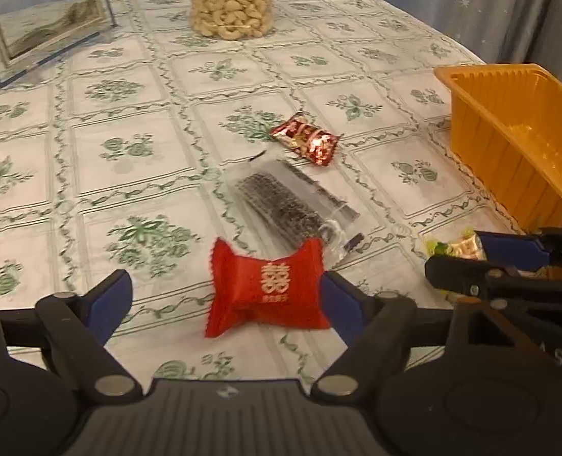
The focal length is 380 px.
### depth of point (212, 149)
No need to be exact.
It's 0.27 metres away.

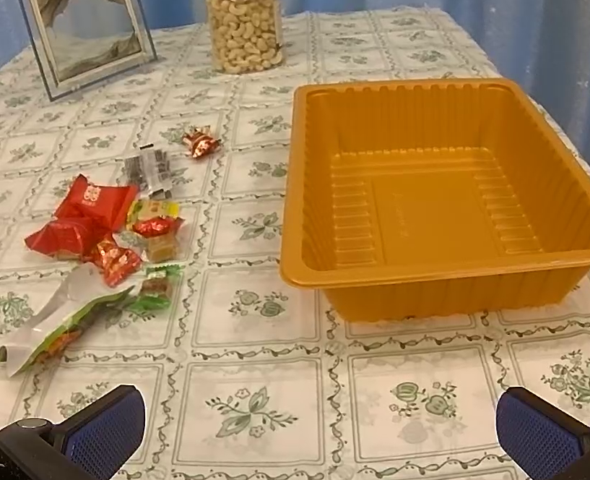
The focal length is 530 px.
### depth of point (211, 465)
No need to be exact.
It's 0.28 metres away.

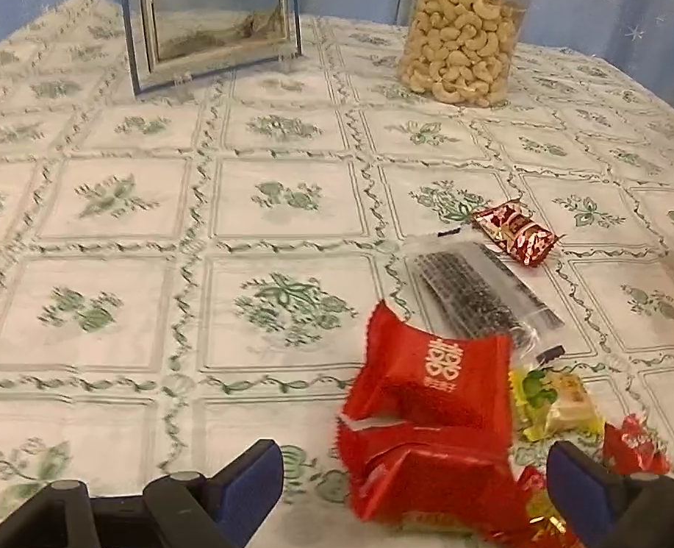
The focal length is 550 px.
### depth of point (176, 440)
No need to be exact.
It's 0.19 metres away.

